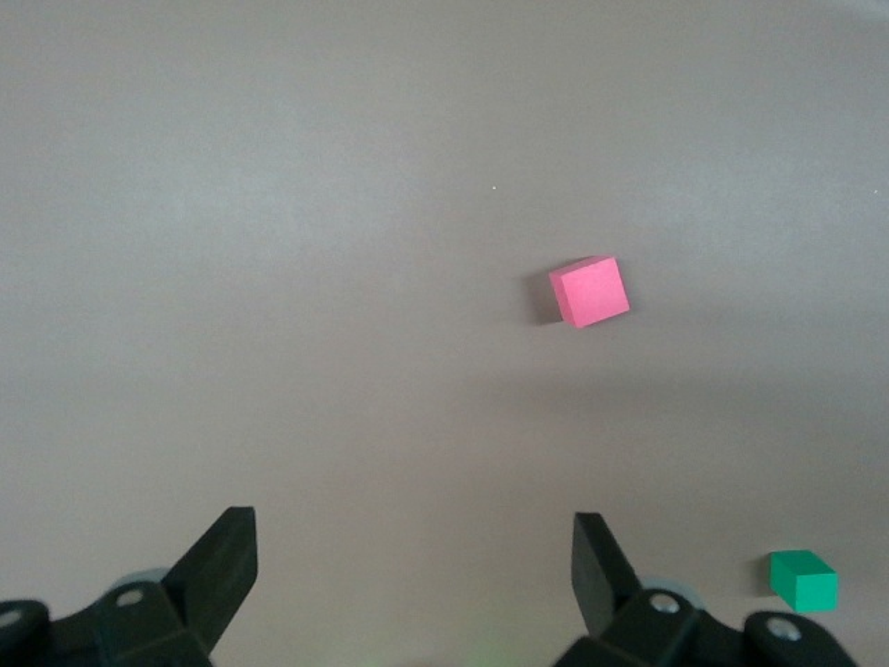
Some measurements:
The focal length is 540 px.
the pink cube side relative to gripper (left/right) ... right
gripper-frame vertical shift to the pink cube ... 73 millimeters up
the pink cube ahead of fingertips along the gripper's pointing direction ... 405 millimeters
